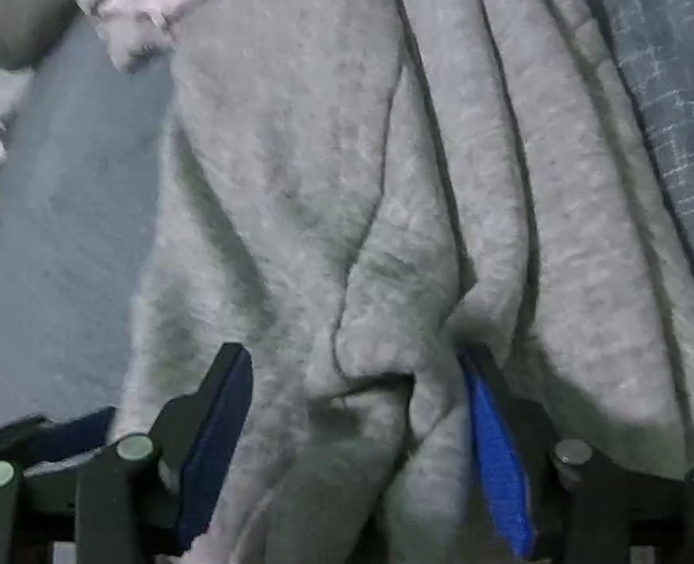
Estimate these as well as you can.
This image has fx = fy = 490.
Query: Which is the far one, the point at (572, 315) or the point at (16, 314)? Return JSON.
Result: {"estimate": "point at (16, 314)"}
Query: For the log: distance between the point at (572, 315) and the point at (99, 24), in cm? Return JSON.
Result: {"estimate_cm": 60}
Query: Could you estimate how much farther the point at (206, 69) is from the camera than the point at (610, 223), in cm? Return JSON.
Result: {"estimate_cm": 12}
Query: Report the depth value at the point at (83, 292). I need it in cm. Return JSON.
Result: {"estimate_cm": 42}
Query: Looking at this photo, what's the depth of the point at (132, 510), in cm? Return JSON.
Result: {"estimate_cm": 6}
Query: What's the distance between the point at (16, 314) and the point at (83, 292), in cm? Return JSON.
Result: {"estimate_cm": 29}
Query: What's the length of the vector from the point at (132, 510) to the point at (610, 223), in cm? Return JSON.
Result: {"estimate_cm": 12}
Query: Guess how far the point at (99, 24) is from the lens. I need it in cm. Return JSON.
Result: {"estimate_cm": 48}
